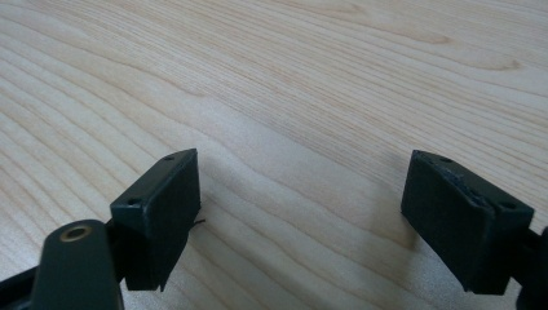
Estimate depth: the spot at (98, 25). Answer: Somewhere near 15.3 cm.
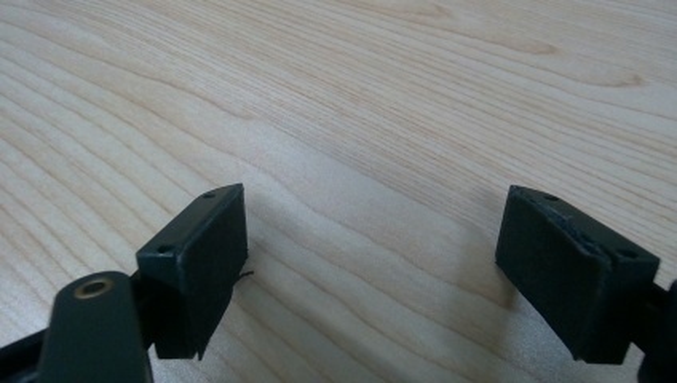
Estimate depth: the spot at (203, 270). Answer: Somewhere near 6.9 cm.
